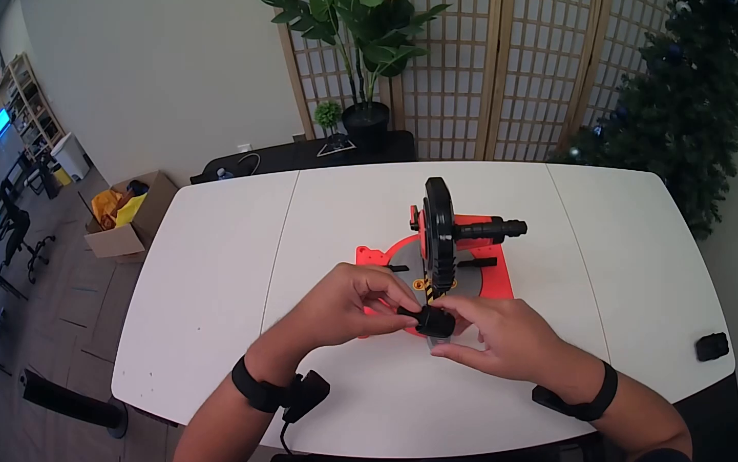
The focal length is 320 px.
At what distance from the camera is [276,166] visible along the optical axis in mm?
1295

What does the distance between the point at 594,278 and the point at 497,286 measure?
21.8 centimetres

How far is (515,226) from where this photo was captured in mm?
306

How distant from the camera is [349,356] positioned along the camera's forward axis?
441 millimetres

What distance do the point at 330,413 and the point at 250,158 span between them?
1201 mm

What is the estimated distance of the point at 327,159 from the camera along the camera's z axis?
4.235 ft

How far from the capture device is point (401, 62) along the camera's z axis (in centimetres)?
105.9

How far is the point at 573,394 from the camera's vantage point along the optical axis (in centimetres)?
22.7

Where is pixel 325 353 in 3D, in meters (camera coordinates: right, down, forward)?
(-0.068, 0.181, 0.444)

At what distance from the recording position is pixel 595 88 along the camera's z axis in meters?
1.011

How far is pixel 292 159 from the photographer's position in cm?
133.9

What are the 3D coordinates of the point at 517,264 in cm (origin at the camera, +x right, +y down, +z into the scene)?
(25.5, 5.6, 49.6)

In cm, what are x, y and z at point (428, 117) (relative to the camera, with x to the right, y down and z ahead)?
(24.4, -48.5, 126.1)

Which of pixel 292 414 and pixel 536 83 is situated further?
pixel 536 83

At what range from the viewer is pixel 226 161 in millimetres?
1360

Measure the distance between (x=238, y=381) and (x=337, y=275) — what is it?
154 mm

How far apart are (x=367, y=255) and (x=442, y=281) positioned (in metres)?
0.198

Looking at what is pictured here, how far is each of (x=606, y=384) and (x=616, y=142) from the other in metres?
0.956

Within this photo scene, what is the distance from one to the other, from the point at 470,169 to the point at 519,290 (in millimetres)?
333
